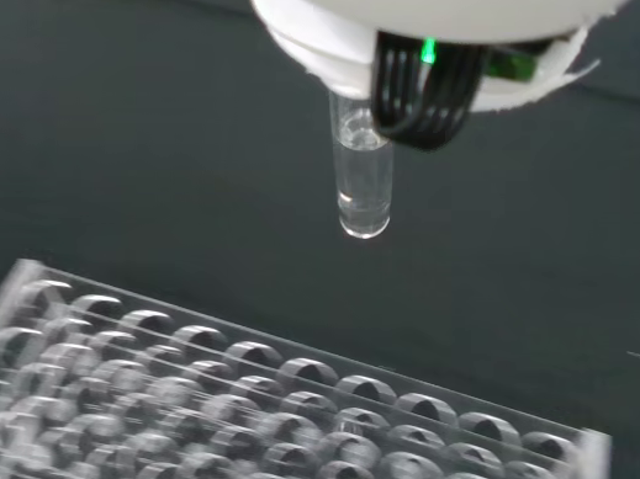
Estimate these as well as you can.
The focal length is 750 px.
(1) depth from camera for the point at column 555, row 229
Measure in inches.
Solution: 17.3 in
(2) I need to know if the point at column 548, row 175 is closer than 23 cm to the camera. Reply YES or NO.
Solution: NO
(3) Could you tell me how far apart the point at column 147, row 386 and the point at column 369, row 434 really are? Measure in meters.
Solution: 0.112 m
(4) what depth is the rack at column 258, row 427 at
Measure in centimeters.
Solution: 36.4 cm
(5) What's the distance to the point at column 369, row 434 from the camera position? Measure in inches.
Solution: 14.2 in
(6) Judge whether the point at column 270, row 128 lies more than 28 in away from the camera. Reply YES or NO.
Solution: NO
